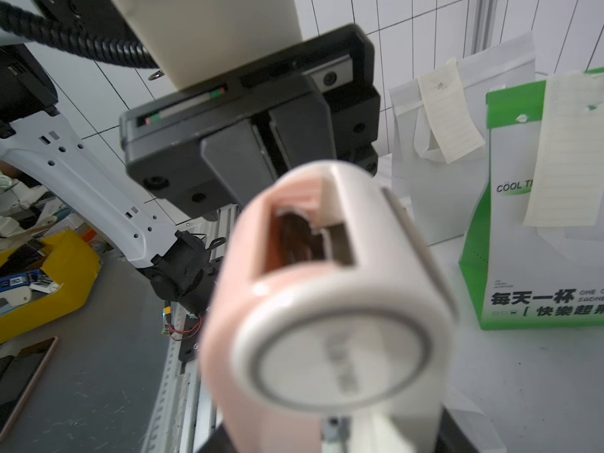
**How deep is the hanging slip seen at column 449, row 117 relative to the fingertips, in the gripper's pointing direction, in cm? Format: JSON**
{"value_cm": 36}

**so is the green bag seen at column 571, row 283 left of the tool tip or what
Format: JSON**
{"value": false}

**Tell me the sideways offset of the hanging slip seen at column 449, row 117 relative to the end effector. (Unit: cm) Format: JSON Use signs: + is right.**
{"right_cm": 17}

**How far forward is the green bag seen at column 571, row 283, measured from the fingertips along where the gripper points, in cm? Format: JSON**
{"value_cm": 17}

